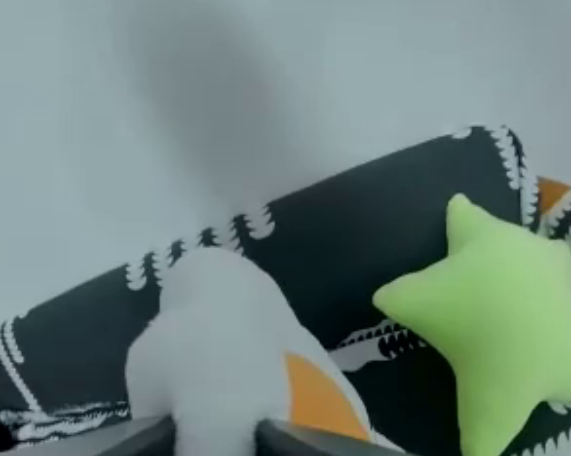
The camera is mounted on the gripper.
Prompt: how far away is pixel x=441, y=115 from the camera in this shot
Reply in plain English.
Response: The range from the camera to pixel x=441, y=115 is 54.3cm.

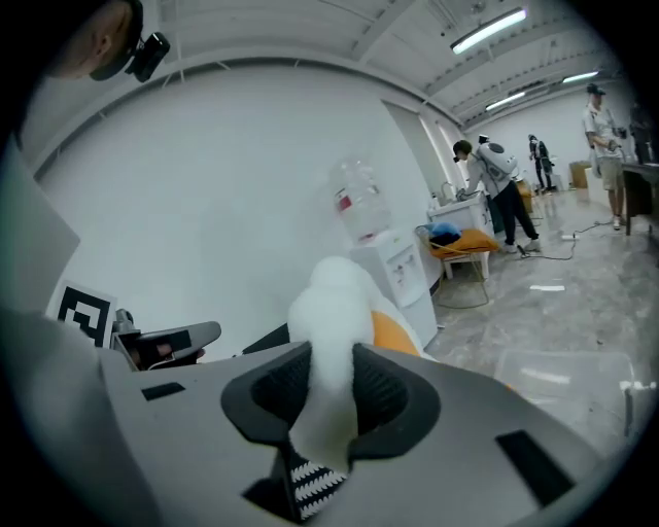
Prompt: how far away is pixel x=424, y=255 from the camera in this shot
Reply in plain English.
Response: The range from the camera to pixel x=424, y=255 is 151.8cm.

